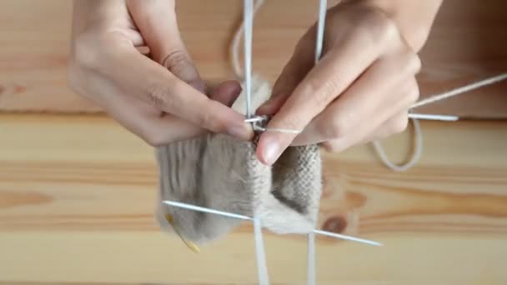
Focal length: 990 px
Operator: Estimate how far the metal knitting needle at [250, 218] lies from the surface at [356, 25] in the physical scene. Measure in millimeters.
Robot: 157 mm
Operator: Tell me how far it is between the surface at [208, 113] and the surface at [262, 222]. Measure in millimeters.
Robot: 96 mm
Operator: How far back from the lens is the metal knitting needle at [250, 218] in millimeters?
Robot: 713 mm
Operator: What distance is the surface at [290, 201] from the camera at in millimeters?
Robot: 723 mm
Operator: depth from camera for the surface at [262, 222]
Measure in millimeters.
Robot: 717 mm
